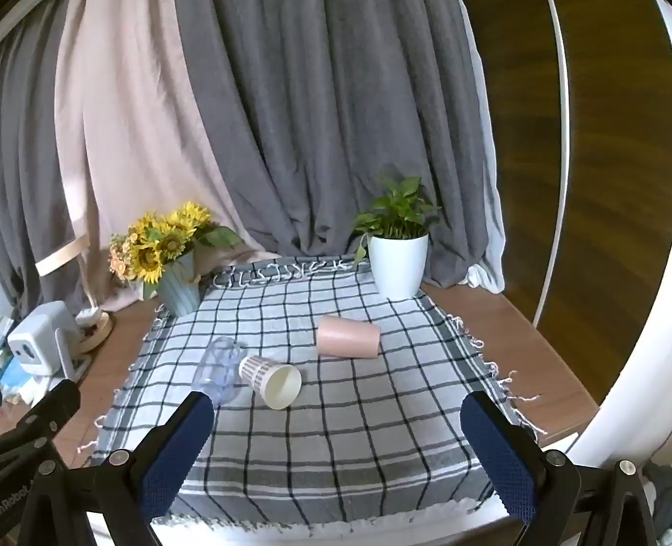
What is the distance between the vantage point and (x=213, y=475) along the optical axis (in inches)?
12.58

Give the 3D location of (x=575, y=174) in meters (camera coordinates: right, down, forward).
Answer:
(0.413, -0.187, 0.381)

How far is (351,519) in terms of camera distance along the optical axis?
351 millimetres

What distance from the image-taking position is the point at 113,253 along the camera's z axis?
547 mm

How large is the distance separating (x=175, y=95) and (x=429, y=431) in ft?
3.028

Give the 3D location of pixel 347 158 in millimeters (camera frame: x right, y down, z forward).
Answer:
(28, -284, 705)

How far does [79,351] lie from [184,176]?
550mm

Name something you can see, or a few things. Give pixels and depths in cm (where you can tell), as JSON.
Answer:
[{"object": "pink cup", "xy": [347, 337], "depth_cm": 49.9}, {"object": "white plant pot", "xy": [397, 263], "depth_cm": 64.2}, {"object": "checked cloth", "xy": [332, 436], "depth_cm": 37.8}, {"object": "sunflower vase", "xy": [171, 265], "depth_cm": 62.9}, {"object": "clear bluish plastic cup", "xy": [220, 370]}]

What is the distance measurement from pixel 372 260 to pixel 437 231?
186 mm

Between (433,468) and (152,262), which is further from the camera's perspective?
(152,262)

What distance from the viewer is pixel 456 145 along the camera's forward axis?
0.588 metres

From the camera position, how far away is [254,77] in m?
0.580

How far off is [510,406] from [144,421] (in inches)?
24.32

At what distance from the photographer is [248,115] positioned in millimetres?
644

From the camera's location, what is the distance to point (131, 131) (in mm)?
597

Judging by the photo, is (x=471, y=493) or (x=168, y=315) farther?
(x=168, y=315)

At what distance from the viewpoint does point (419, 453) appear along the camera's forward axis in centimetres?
33.6

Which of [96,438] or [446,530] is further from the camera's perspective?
[446,530]
